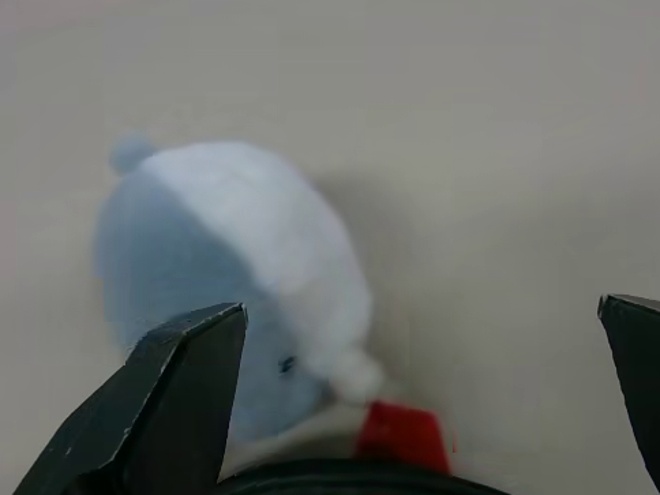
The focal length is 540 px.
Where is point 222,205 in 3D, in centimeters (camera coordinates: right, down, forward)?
(-2.8, -1.1, 14.1)

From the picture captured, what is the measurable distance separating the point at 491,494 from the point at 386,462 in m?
0.03

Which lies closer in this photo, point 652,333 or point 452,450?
point 652,333

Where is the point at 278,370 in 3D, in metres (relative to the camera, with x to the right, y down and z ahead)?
(-0.014, 0.034, 0.149)

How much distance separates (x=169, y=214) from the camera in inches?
5.71

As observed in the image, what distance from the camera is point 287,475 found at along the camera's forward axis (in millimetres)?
150

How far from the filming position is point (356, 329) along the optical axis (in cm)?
15.6

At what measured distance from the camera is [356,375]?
0.15 metres

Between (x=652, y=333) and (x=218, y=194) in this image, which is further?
(x=218, y=194)

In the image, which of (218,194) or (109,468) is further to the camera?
(218,194)

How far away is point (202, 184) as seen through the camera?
145 millimetres

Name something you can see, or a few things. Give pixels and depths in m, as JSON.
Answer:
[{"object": "pale blue-and-white plush charm", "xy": [236, 291], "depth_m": 0.138}]

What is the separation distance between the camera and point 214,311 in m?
0.10

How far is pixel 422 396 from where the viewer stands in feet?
0.54

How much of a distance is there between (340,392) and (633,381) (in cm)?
8.5

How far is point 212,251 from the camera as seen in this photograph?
0.457ft
